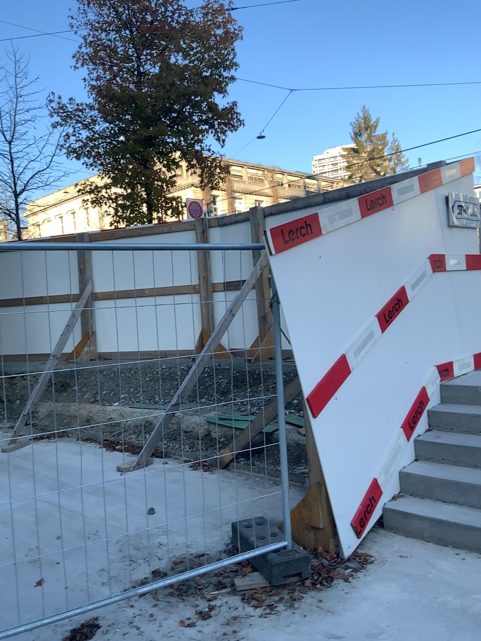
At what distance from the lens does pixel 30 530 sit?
4.02m

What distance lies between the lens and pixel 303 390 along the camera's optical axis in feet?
10.5

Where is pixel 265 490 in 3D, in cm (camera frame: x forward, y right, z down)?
(466, 23, 155)

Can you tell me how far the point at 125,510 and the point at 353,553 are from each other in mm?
1962

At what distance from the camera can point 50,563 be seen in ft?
11.6

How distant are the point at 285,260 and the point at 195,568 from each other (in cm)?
182

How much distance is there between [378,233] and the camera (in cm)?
403

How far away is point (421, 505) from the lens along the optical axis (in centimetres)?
360

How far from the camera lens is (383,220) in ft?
13.4

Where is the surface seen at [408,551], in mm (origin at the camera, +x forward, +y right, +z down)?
(3396, 1076, 1512)

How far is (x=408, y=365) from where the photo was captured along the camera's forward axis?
4.36 m

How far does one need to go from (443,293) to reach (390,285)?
86 centimetres

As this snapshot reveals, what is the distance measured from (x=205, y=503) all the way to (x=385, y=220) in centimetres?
272

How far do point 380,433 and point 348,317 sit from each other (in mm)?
953

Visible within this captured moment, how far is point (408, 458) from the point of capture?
406cm

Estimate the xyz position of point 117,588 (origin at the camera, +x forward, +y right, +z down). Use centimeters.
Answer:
(319, -73, 165)

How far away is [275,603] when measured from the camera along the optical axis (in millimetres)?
2891

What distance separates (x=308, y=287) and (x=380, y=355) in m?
1.05
